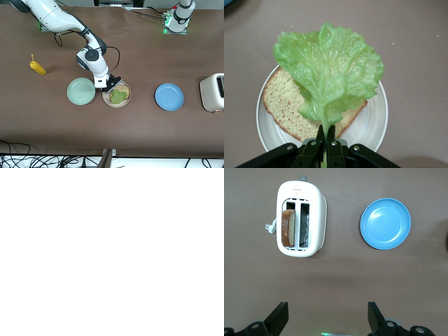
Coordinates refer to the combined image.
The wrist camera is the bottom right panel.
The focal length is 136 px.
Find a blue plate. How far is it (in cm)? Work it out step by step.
Position in the image: (385, 223)
Edges: (362, 235), (408, 212)
Size in the image = √((408 − 362)² + (235 − 212)²) = 51 px
Real size ≈ 19.9 cm
Distance = focal length × real size / size in the image = 136 × 19.9 / 51 = 53.1 cm
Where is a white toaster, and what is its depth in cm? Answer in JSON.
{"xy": [314, 220], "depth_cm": 39.5}
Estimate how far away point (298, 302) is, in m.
0.623
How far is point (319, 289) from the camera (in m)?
0.610
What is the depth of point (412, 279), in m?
0.596
